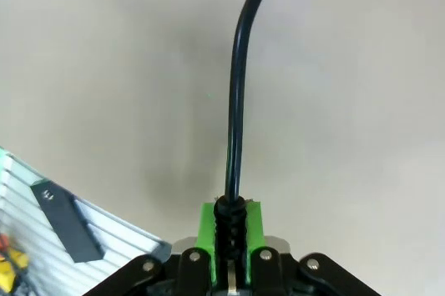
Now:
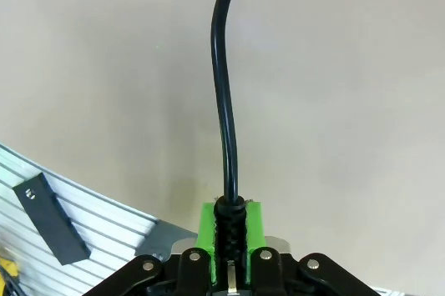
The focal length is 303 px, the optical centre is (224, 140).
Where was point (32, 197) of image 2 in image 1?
[51, 197]
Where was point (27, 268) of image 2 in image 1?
[37, 261]
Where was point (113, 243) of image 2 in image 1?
[128, 247]
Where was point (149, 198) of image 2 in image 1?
[181, 232]
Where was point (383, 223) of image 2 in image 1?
[395, 264]
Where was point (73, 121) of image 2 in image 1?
[109, 153]
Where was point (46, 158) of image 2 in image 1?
[77, 184]
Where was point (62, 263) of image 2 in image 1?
[75, 261]
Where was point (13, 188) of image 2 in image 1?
[31, 186]
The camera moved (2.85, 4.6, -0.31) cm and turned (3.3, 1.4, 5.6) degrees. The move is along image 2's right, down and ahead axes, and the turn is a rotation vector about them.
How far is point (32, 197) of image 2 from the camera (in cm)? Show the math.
Match in image 1: (51, 197)
Lens distortion: too large to triangulate
Depth by eye ≈ 37.3 cm
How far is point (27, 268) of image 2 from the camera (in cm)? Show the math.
Match in image 1: (37, 261)
Lens distortion: too large to triangulate
Depth by eye ≈ 42.8 cm
